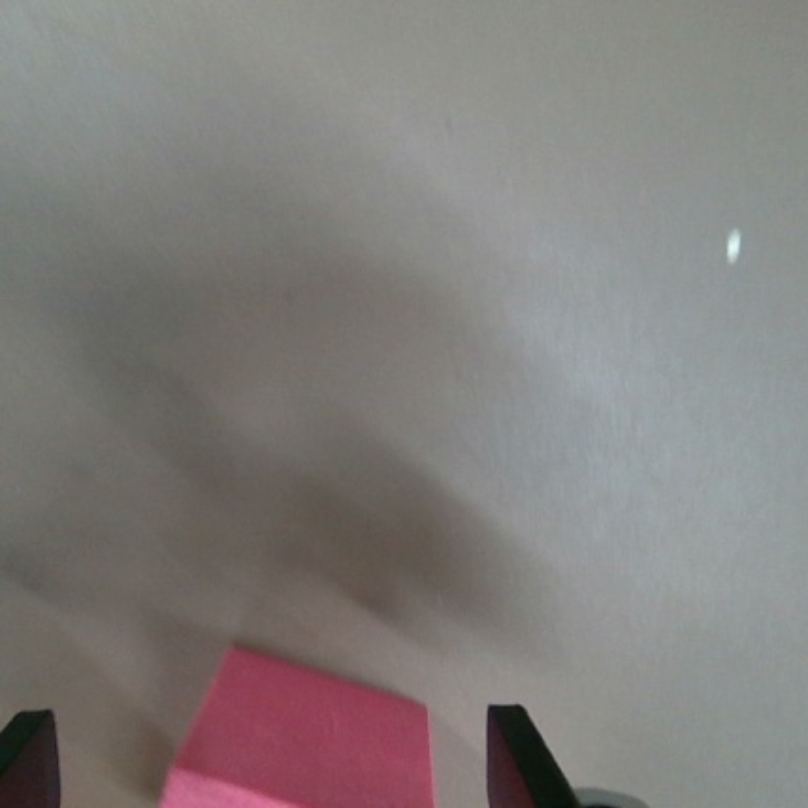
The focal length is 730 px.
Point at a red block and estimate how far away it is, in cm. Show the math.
Position in the image: (298, 801)
Edge pixels: (170, 776), (432, 776)
Size in the image = 432 - 170 = 262 px
True size ≈ 6.4 cm
Distance = focal length × true size / size in the image = 730 × 6.4 / 262 = 17.8 cm
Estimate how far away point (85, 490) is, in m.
0.20
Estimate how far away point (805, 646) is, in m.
0.19
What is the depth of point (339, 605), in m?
0.20
